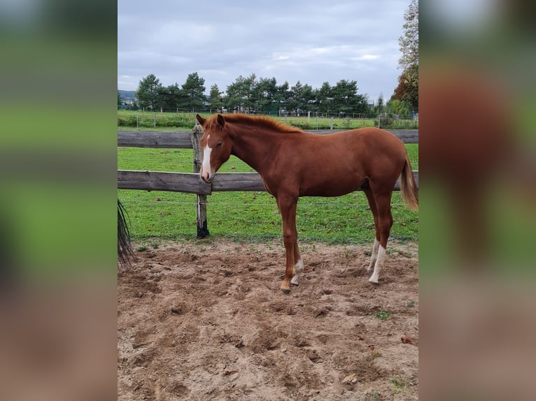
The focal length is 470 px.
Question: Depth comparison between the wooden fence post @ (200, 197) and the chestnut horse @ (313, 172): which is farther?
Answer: The wooden fence post

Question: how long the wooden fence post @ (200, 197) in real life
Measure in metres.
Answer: 1.17 metres

